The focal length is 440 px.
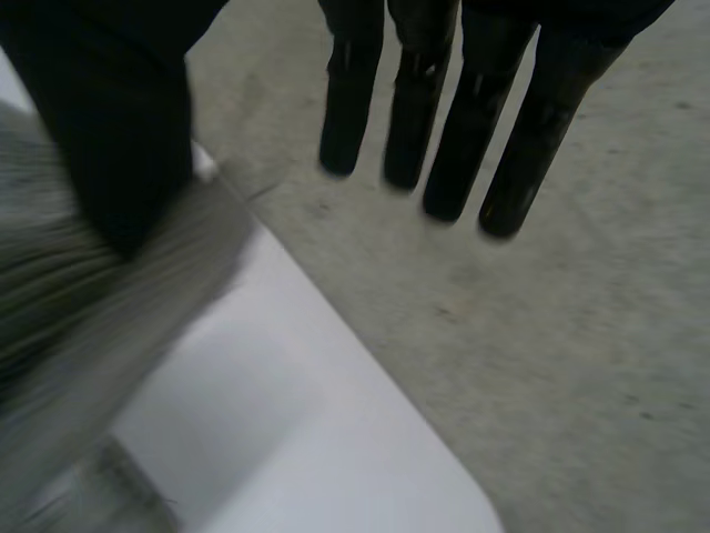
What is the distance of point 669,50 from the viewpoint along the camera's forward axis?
1.486ft

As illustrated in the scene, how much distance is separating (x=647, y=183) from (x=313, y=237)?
390 mm

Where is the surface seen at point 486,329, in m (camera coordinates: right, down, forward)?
(0.164, 0.080, 0.529)

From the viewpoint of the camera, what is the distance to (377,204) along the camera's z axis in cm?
55.1

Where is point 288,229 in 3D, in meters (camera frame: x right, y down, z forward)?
(-0.083, -0.045, 0.587)

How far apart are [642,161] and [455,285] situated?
0.795 ft

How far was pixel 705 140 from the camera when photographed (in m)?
0.451

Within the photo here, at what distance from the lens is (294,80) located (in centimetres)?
56.6

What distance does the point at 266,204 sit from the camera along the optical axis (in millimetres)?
593

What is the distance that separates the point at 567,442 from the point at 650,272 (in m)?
0.218

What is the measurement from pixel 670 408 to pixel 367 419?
1.108 feet

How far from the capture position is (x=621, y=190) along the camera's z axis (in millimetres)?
476

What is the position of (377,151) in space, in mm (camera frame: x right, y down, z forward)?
(33, -139, 546)

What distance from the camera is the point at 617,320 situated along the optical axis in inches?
19.21

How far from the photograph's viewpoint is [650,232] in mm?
472

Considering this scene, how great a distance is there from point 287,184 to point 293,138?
2.40 inches

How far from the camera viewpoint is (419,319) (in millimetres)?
550

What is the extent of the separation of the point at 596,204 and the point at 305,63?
15.38 inches
